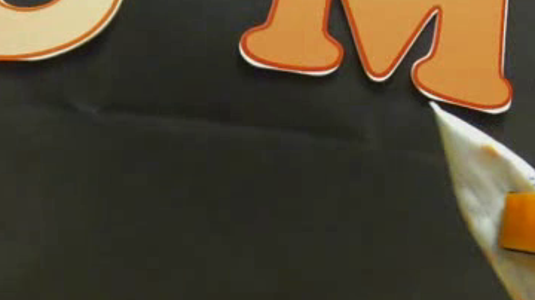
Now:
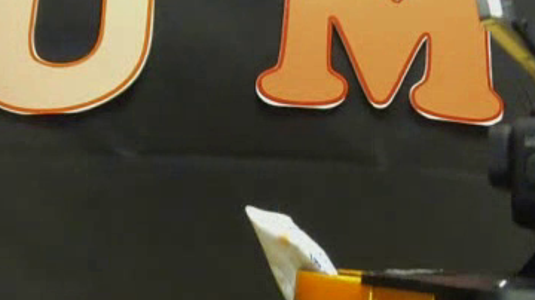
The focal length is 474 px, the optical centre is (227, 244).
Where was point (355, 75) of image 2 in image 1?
[353, 42]
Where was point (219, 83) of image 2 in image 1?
[198, 39]
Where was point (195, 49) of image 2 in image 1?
[176, 1]
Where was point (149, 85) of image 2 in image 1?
[120, 35]
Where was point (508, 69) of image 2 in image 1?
[523, 55]
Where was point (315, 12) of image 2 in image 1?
out of view
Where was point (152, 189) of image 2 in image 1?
[112, 150]
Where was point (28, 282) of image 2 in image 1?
out of view
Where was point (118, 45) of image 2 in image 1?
out of view
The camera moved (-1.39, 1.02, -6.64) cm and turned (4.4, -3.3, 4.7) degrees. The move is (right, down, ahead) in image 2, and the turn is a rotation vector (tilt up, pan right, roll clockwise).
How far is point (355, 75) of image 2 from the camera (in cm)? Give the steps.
Match in image 1: (353, 42)
Lens distortion: too large to triangulate
Depth ≈ 61.4 cm
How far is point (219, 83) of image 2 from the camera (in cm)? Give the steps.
Match in image 1: (198, 39)
Lens distortion: too large to triangulate
Depth ≈ 61.5 cm
